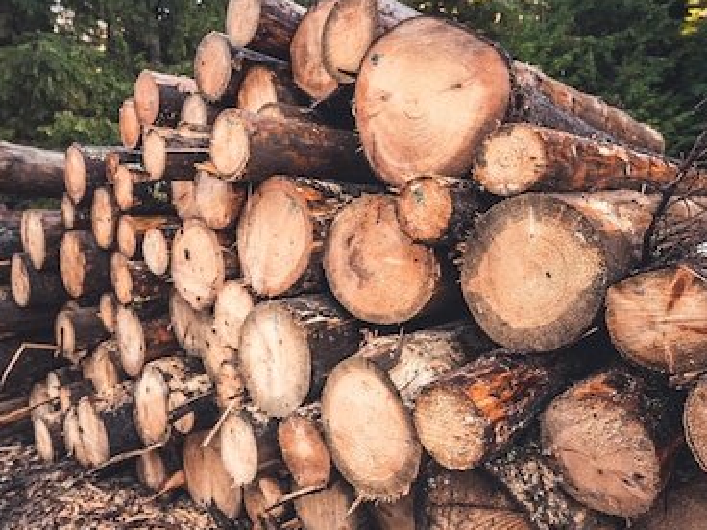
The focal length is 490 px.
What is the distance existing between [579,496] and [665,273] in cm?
72

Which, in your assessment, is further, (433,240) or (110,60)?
(110,60)

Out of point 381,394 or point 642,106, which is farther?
point 642,106

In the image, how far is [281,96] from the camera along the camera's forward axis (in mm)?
2645

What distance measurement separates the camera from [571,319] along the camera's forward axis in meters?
1.51

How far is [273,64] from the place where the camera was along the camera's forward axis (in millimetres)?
2707

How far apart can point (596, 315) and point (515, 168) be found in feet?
1.77

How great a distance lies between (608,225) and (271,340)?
4.50 feet

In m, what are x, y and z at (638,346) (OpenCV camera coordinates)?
(0.82, 0.23, 1.41)

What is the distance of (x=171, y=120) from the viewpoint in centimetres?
315

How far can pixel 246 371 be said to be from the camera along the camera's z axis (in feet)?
7.47

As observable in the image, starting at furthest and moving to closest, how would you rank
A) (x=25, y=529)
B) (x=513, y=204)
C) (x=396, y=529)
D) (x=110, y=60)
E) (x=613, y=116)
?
(x=110, y=60) → (x=613, y=116) → (x=25, y=529) → (x=396, y=529) → (x=513, y=204)

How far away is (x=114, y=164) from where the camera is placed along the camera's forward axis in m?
3.01

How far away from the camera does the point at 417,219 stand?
169cm

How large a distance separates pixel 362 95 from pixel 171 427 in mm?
1935

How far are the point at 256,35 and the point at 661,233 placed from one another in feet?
6.89

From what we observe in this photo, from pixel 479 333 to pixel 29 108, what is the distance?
28.5ft

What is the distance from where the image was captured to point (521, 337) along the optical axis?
5.27 ft

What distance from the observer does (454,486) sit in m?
1.69

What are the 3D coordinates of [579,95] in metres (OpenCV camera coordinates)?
(1.55, -1.17, 3.35)

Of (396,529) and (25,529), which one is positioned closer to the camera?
(396,529)

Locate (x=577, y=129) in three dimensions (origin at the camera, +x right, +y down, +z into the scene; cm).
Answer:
(109, -66, 239)

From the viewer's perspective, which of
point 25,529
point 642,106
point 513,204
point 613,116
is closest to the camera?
point 513,204
